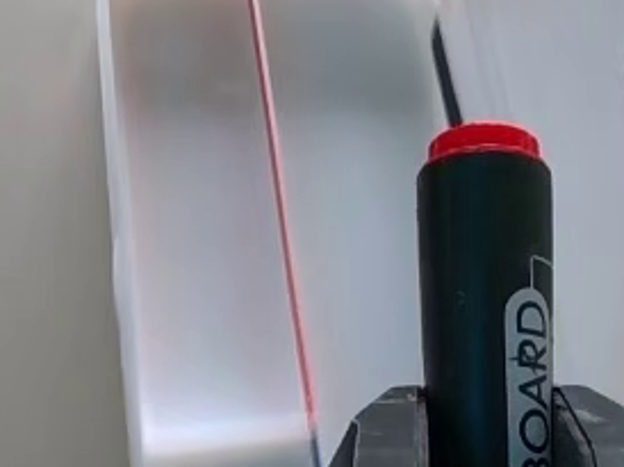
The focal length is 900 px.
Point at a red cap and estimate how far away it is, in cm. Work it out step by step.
Pixel: (486, 137)
Edge pixels: (433, 142), (535, 137)
Apparent size = √((535 - 433)² + (142 - 137)²) = 102 px
Physical size ≈ 1.3 cm
Depth = focal length × physical size / apparent size = 900 × 1.3 / 102 = 11.5 cm
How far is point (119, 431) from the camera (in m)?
0.201
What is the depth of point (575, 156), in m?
0.204
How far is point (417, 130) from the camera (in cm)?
23.6
